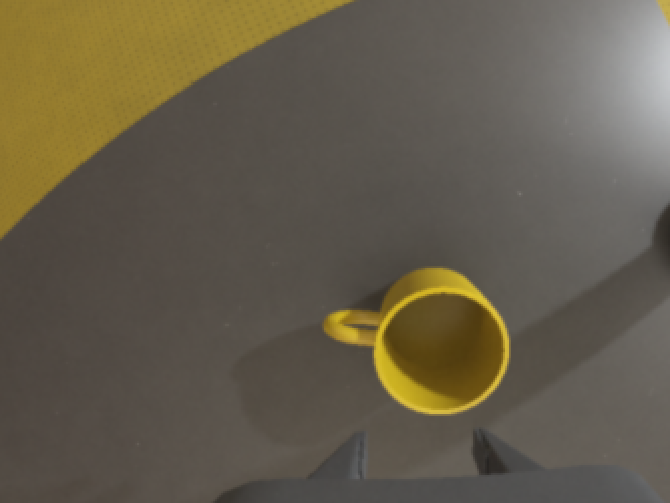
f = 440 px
Does the direction the gripper faces take it within 0.44 in of the mug @ (431, 341)?
No

Along the gripper's pointing direction, would the mug @ (431, 341) lie beyond a 3.4 in advance?
Yes

In this image, is the spot at pixel (284, 216) less than 3.9 in from the tips of the fingers?
No

You're looking through the wrist camera. How would you move to aim straight at the spot at pixel (272, 119)?
3.9 in to the left, then 6.3 in up

In the wrist camera image, what side-to-side and up-down translation aligns the tool tip with the spot at pixel (610, 59)?
6.6 in to the right, then 8.7 in up

